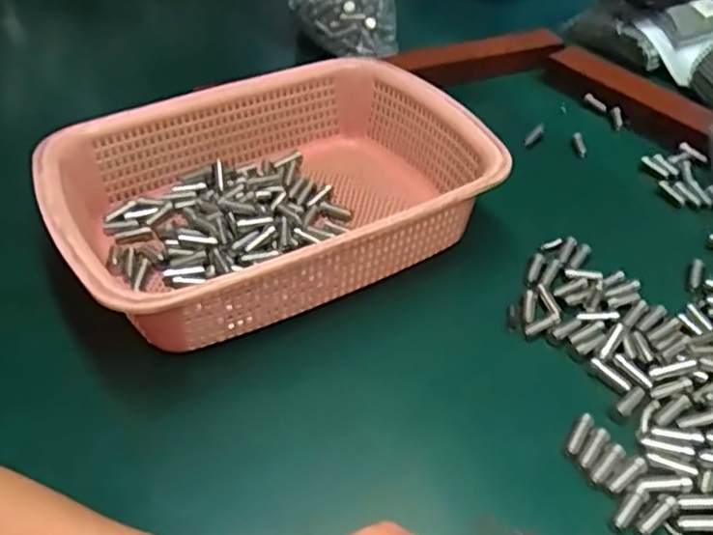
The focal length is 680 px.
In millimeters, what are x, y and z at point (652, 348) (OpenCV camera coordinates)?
(188, 51, 435)

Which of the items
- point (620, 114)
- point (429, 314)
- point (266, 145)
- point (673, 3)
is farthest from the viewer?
point (673, 3)

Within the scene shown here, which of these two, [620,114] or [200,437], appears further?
[620,114]

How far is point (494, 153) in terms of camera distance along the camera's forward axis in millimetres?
470

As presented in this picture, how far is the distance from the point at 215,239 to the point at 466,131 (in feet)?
0.651

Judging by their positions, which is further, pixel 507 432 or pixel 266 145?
pixel 266 145

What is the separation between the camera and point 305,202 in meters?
0.545

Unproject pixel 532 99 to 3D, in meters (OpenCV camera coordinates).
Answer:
(0.178, -0.169, 0.690)

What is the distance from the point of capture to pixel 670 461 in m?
0.370

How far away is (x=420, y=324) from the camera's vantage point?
1.481 feet

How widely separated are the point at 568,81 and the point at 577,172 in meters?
0.182

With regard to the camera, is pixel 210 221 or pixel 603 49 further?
pixel 603 49

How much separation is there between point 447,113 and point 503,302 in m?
0.158

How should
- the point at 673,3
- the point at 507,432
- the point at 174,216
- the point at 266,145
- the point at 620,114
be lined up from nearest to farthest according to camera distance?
the point at 507,432 < the point at 174,216 < the point at 266,145 < the point at 620,114 < the point at 673,3

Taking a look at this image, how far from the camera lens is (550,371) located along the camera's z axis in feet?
1.410

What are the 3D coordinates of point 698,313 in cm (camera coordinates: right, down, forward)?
(22.9, 3.1, 45.8)

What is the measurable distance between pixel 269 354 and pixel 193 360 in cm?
4.7

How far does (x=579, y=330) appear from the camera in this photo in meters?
0.446

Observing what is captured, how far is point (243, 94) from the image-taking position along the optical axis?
21.85 inches

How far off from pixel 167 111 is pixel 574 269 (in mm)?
328

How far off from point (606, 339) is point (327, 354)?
0.586ft

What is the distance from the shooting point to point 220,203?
530 millimetres

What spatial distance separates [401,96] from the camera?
56.3 centimetres
